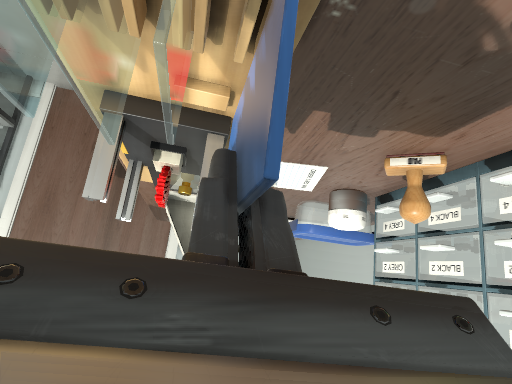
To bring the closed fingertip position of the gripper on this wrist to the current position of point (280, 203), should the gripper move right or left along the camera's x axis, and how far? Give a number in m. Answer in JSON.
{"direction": "right", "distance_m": 0.018}

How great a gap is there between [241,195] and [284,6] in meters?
0.06

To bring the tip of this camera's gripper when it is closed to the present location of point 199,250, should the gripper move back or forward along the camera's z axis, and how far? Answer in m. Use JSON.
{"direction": "back", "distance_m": 0.066}

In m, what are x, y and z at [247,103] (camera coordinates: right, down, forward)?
(-0.004, -0.040, 0.139)

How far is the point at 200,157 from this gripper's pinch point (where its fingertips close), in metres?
0.22

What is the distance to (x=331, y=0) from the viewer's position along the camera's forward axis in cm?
17.0

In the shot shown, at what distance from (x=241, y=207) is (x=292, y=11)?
64mm

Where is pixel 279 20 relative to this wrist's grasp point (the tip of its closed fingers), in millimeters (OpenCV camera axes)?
(16, -40, -60)

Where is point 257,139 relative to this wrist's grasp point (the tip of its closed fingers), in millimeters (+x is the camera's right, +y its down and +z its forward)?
(10, -5, -59)

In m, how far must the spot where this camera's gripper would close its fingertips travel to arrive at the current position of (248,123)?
0.03

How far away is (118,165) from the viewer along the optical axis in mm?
1788

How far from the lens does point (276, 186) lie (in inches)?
21.07

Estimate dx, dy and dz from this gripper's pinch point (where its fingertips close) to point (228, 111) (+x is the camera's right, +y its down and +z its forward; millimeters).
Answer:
(-16, -64, 136)

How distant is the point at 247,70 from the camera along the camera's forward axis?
22.6 cm

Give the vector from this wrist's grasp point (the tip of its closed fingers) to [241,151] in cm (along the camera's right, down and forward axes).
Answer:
(0.3, -0.6, -2.3)

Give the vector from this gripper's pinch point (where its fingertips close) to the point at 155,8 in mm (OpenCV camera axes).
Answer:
(-49, -96, 28)

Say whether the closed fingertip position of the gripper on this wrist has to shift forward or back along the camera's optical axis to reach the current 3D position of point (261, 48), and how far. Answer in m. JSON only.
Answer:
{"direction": "back", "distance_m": 0.029}

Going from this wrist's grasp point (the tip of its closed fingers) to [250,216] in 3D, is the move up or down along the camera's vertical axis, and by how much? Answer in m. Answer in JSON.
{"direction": "down", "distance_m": 0.020}

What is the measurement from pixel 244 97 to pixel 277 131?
0.286 feet

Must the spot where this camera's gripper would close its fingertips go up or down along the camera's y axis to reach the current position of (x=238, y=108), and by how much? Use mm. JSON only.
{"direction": "up", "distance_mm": 38}
